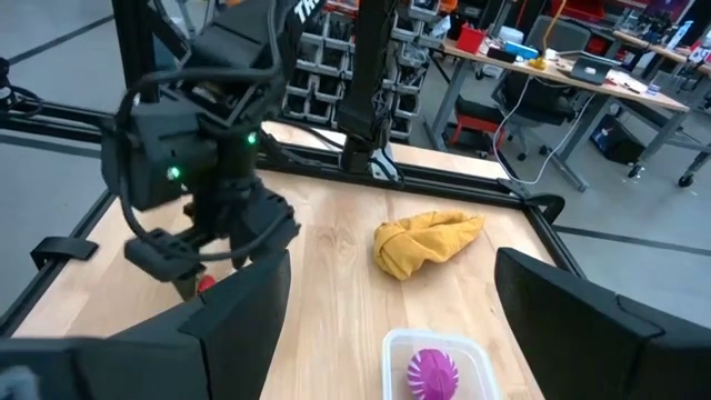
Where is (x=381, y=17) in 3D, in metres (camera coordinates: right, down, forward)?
(0.033, -0.243, 0.473)

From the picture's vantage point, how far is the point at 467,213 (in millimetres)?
692

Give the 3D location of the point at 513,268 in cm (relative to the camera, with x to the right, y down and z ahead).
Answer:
(4.1, 1.7, 9.3)

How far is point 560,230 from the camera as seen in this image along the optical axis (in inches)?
92.00

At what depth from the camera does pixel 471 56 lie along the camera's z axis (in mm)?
2127

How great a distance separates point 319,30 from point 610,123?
121.42 inches

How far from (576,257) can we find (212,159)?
236.9cm

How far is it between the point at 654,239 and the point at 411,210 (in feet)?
9.066

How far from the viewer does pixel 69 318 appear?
14.64 inches

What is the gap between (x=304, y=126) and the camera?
0.784 metres

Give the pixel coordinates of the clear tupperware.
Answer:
(397, 379)

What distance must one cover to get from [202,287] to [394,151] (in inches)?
19.69

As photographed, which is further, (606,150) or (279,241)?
(606,150)

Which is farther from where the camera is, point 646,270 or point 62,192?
point 646,270

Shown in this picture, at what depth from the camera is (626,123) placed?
3.627 meters

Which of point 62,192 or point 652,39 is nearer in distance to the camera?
point 62,192

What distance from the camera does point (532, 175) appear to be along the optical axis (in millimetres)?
2780

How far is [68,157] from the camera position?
175.1cm
